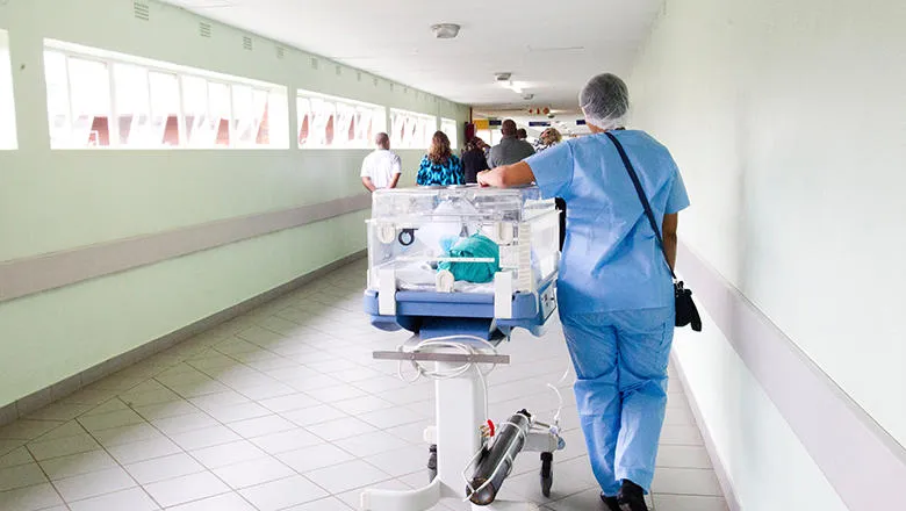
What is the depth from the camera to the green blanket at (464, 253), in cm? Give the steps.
Opposite edges: (437, 264), (499, 264)
Actual span across the line of sight ≈ 20.4 cm
Apparent span = 499 − 437 = 62 px
Focal length ≈ 770 px
Depth = focal length × actual span ÷ apparent span = 770 × 20.4 ÷ 62 = 253.4 cm
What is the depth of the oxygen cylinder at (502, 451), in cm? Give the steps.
Opposite edges: (523, 409), (474, 505)
Actual span across the line of sight ≈ 37.0 cm
Apparent span = √((523 − 474)² + (505 − 409)²) = 108 px
Depth = focal length × actual span ÷ apparent span = 770 × 37.0 ÷ 108 = 263.8 cm
